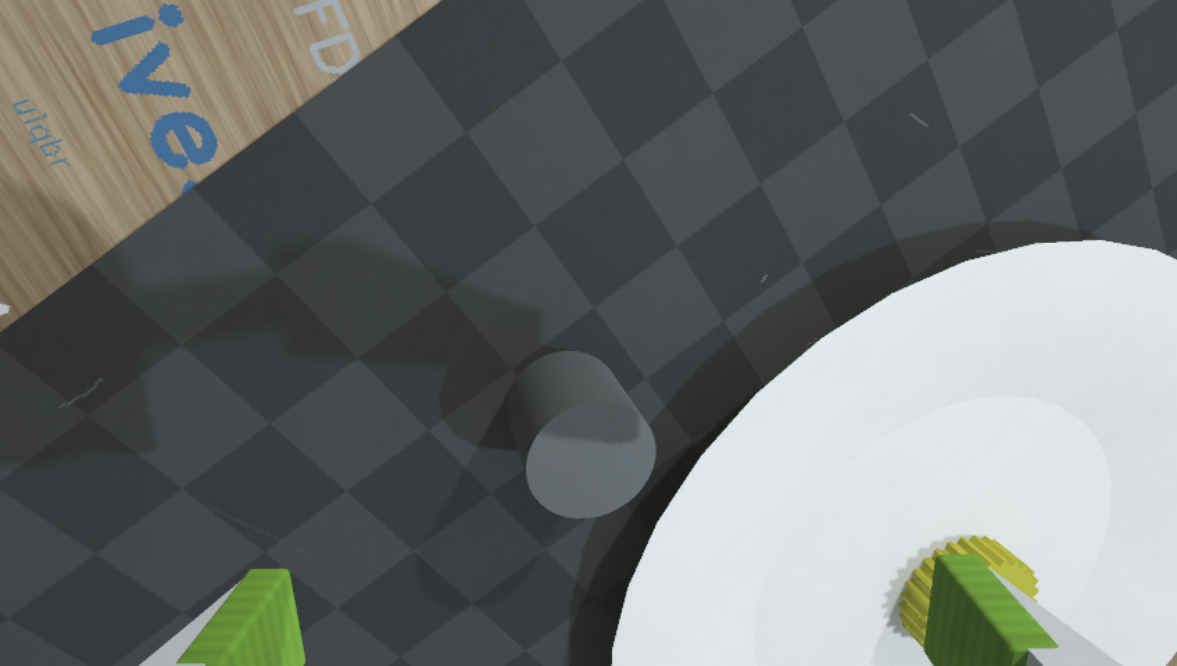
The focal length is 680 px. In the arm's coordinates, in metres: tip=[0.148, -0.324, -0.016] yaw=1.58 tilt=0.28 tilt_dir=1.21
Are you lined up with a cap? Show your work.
Cap: at (579, 436)
Going straight down, the gripper lands at: (551, 458)
Error right in the image ≈ 0.007 m
Error up in the image ≈ 0.005 m
Image right, in the arm's axes = (cos(yaw), sin(yaw)) = (cos(1.58), sin(1.58)) = (-0.009, 1.000)
Image up, in the arm's axes = (-sin(yaw), cos(yaw)) = (-1.000, -0.009)
Move = error right × image right + error up × image up = 0.007 × (-0.009, 1.000) + 0.005 × (-1.000, -0.009) = (-0.005, 0.007) m
Goal = tip + move = (0.148, -0.324) + (-0.005, 0.007) = (0.143, -0.317) m
Distance to move = √((-0.005)² + 0.007²) = 0.009 m
Lined up (within 0.02 m)? 0.009 < 0.02, so yes
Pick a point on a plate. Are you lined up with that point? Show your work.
Plate: at (930, 458)
Going straight down, the gripper lands at: (551, 458)
Error right in the image ≈ 0.130 m
Error up in the image ≈ -0.041 m
Image right, in the arm's axes = (cos(yaw), sin(yaw)) = (cos(1.58), sin(1.58)) = (-0.009, 1.000)
Image up, in the arm's axes = (-sin(yaw), cos(yaw)) = (-1.000, -0.009)
Move = error right × image right + error up × image up = 0.130 × (-0.009, 1.000) + (-0.041) × (-1.000, -0.009) = (0.040, 0.130) m
Goal = tip + move = (0.148, -0.324) + (0.040, 0.130) = (0.188, -0.194) m
Distance to move = √(0.040² + 0.130²) = 0.136 m
Lined up (within 0.02 m)? 0.136 ≥ 0.02, so no
